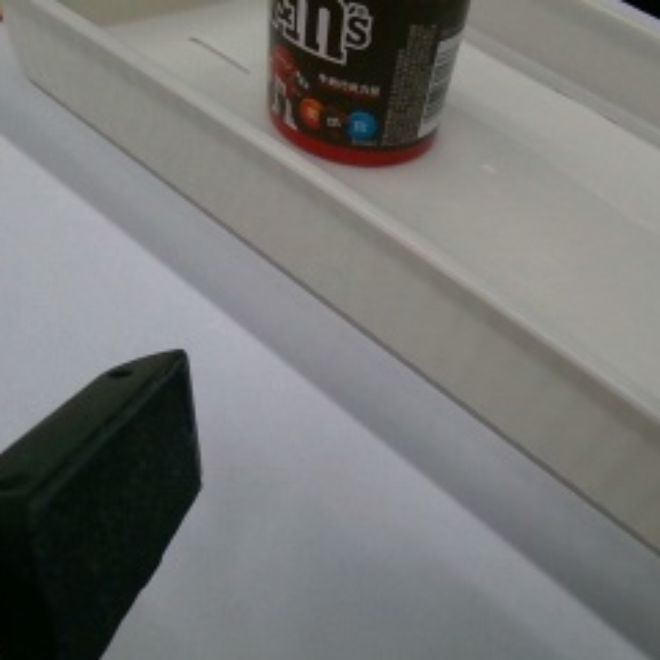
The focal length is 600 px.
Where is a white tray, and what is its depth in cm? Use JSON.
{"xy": [449, 331], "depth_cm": 14.1}
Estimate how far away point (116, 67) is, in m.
0.17
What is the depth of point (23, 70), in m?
0.20
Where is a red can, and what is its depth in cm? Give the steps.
Position in the image: (364, 67)
Endpoints: (270, 83), (449, 83)
Apparent span = 449 − 270 = 179 px
Actual span ≈ 6.0 cm
Distance = focal length × actual span ÷ apparent span = 600 × 6.0 ÷ 179 = 20.1 cm
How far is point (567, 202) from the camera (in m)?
0.23
